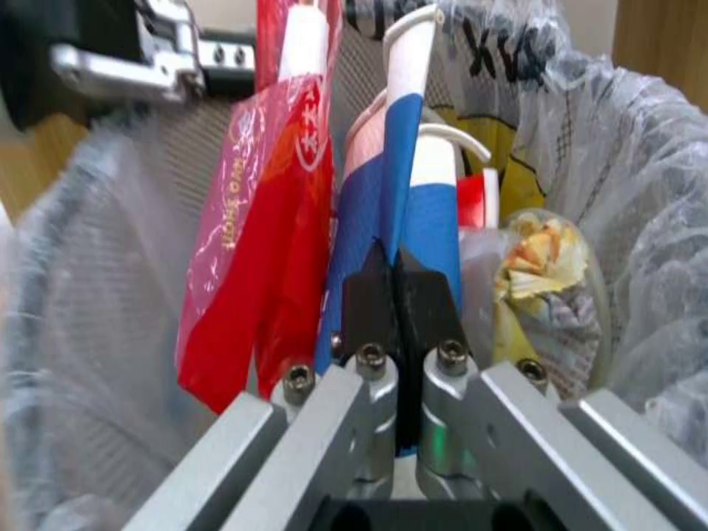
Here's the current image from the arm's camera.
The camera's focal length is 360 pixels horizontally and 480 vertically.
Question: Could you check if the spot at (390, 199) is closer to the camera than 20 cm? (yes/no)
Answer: Yes.

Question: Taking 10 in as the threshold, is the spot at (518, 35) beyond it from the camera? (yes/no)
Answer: No.

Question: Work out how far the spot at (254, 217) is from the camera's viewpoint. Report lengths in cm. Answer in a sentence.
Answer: Looking through the camera, the spot at (254, 217) is about 13.6 cm away.

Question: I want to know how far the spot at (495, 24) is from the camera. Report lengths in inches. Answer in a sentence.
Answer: The z-distance from the camera to the spot at (495, 24) is 7.0 in.

